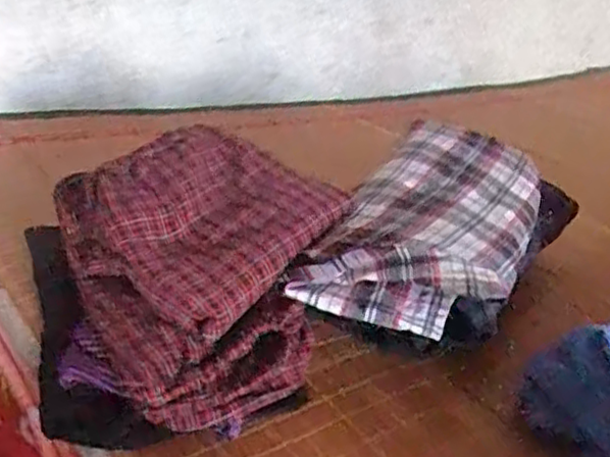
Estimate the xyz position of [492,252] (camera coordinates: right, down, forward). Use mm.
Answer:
(148, 19, 555)

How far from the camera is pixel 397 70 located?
1575 mm

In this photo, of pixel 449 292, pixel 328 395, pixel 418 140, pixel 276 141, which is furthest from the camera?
pixel 276 141

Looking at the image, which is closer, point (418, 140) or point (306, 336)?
point (306, 336)

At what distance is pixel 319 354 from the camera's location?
0.605m

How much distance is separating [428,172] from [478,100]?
115.9 cm

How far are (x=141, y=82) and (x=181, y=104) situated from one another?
8.9 cm

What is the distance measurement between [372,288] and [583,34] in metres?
1.530

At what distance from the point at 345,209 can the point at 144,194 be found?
16.7cm

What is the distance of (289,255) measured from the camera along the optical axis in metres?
0.556

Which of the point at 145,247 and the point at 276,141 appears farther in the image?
the point at 276,141

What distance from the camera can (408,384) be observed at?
587 mm

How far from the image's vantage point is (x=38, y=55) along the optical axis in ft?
4.128

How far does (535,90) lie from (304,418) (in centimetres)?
148.8

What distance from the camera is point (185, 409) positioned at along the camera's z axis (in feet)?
1.596

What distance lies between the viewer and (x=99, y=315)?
22.25 inches

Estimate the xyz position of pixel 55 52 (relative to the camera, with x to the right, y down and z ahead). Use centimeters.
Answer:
(-44.6, -31.5, 127.2)

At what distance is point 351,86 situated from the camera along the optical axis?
5.028 feet

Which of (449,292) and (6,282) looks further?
(6,282)

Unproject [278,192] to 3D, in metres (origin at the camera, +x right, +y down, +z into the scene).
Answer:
(-0.022, -0.031, 0.610)

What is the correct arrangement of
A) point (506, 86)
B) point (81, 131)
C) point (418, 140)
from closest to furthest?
1. point (418, 140)
2. point (81, 131)
3. point (506, 86)

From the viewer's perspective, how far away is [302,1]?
1.331 m

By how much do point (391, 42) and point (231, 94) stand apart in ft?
1.161
